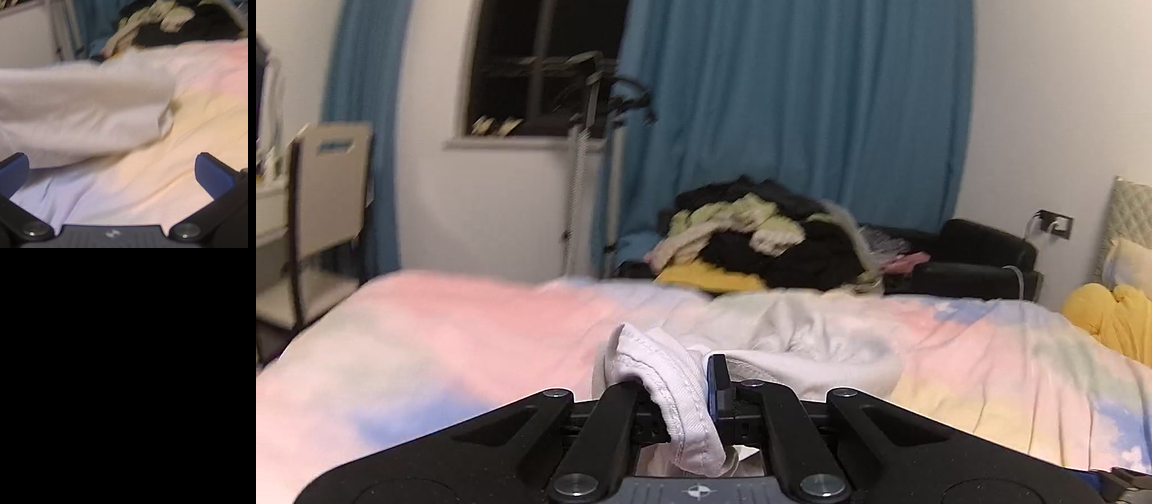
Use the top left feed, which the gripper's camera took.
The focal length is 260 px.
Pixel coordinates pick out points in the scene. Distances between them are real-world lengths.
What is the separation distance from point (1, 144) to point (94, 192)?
0.115 metres

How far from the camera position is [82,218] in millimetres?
252

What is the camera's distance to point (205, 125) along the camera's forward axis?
0.358 m

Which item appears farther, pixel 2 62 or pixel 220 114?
pixel 2 62

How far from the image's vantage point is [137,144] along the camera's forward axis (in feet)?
1.100

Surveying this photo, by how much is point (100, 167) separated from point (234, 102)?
0.240 meters

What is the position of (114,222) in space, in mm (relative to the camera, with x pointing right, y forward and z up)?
(-9, 246, -100)

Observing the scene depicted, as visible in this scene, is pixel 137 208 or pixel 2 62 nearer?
pixel 137 208

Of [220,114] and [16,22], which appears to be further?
[16,22]

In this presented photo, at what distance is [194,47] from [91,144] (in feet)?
1.500

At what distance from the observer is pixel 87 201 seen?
0.273m

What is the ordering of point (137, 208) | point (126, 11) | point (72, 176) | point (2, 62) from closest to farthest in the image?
point (137, 208) < point (72, 176) < point (126, 11) < point (2, 62)

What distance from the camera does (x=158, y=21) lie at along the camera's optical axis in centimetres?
122.6

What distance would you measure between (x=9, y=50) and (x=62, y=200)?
1724 millimetres

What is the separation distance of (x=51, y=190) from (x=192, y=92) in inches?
11.57

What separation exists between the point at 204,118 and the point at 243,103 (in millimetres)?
78

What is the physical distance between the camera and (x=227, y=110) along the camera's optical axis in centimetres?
38.0

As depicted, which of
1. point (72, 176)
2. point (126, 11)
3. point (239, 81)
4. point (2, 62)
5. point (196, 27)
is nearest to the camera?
point (72, 176)

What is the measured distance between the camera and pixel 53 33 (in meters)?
1.390

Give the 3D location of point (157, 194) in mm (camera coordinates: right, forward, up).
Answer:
(36, 270, -76)

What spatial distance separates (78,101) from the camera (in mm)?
289

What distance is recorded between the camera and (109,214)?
25.5 cm

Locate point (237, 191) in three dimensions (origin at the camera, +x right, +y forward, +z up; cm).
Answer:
(3.7, 7.7, -2.3)
